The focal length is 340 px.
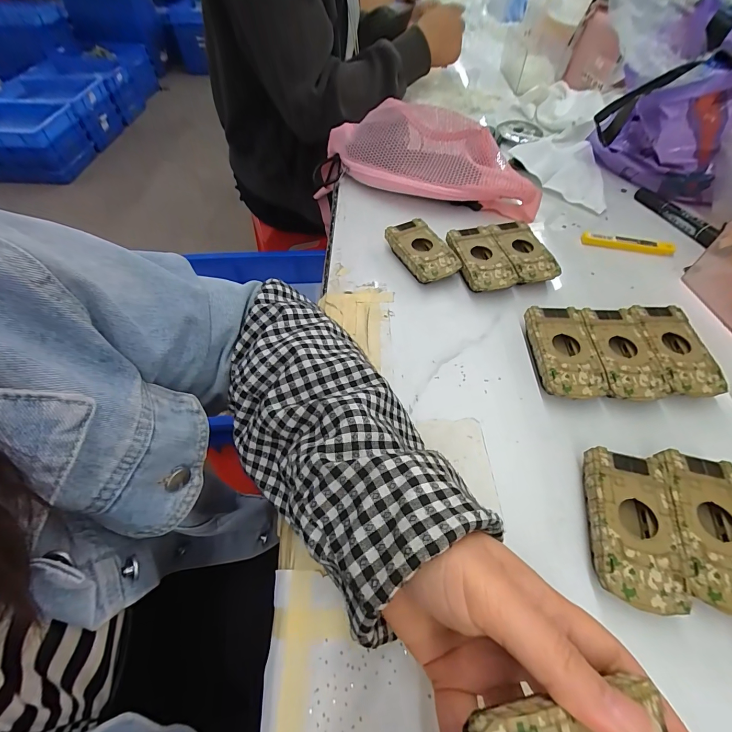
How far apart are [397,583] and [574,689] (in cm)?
6.6

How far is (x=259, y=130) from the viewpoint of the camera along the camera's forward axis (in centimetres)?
65.7

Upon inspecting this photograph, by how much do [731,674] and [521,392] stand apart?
207mm

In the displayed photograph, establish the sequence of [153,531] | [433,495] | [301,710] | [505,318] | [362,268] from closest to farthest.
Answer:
1. [433,495]
2. [301,710]
3. [153,531]
4. [505,318]
5. [362,268]

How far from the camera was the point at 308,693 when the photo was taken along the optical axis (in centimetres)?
19.7

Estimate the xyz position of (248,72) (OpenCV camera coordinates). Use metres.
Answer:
(-0.180, -0.448, 0.521)

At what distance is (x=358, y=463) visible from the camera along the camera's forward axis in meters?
0.176

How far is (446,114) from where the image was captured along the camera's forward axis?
0.442 meters

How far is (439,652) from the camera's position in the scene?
6.38 inches

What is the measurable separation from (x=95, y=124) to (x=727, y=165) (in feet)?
9.156

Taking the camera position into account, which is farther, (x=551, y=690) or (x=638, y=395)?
(x=638, y=395)

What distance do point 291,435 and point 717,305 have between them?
0.494m

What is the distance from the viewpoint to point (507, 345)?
34.1cm

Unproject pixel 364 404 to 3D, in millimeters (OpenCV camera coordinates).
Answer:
(-1, 24, 214)

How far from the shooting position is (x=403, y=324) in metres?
0.361

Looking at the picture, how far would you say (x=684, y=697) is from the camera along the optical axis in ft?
0.652

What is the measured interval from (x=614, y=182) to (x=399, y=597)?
616 mm

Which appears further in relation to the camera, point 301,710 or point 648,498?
point 648,498

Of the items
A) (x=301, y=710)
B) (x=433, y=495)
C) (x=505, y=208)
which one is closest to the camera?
(x=433, y=495)

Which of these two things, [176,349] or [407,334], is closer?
[176,349]

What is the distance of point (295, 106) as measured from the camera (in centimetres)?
55.4

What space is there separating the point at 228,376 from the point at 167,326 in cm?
6.3

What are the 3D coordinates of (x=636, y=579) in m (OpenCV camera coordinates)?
(0.167, 0.132, 0.211)
